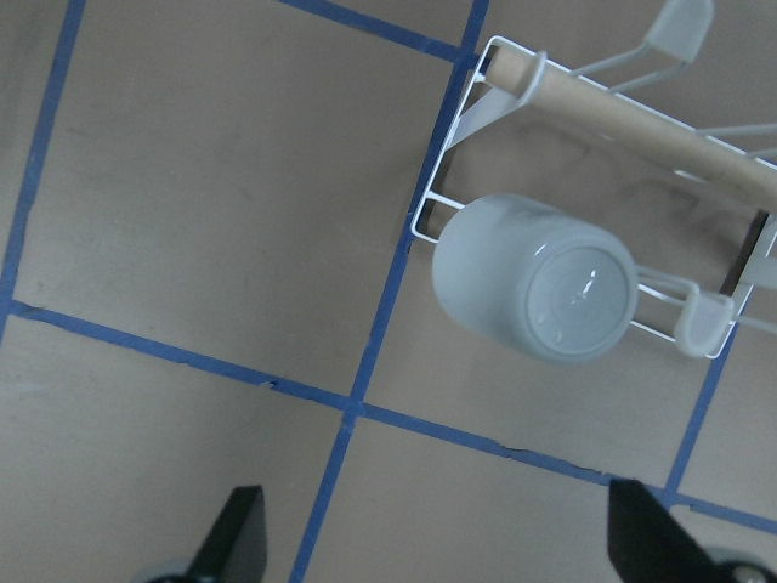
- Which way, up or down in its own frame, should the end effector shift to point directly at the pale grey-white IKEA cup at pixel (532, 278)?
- Up
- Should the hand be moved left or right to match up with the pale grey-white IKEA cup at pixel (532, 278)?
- Right
